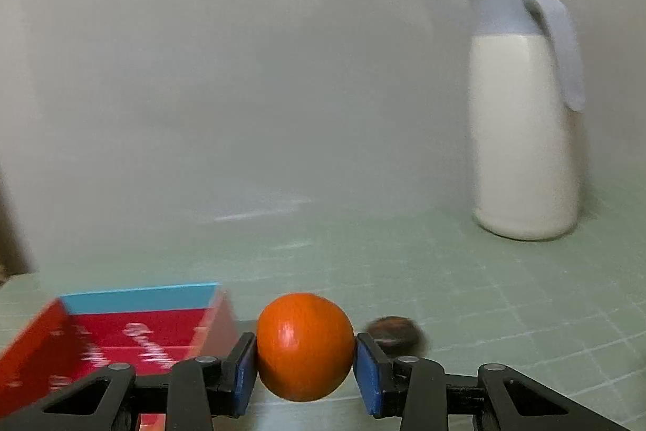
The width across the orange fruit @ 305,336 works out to 3 centimeters.
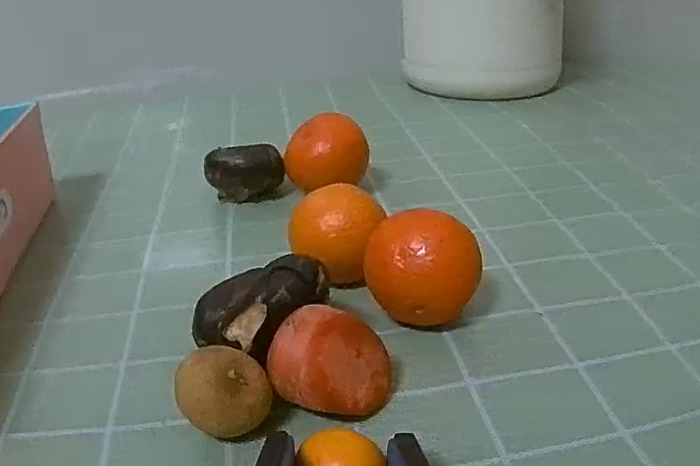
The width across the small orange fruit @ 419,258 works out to 4 centimeters.
